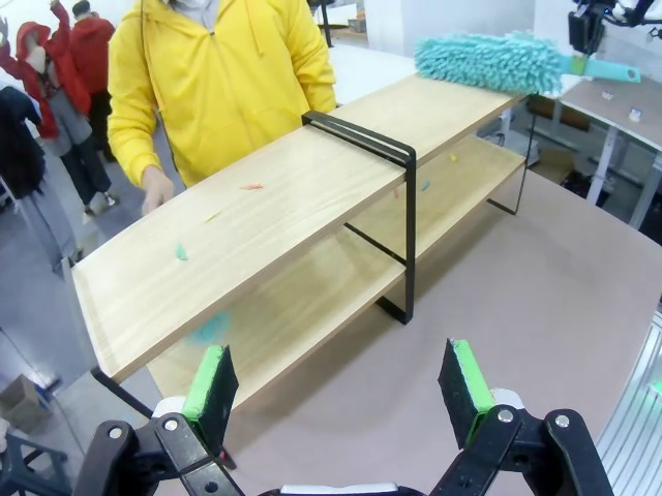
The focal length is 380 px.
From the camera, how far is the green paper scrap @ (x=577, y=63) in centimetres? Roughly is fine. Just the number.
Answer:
42
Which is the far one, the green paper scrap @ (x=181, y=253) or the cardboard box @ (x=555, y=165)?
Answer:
cardboard box
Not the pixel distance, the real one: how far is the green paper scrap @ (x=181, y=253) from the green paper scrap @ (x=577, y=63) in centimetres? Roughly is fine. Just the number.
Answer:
61
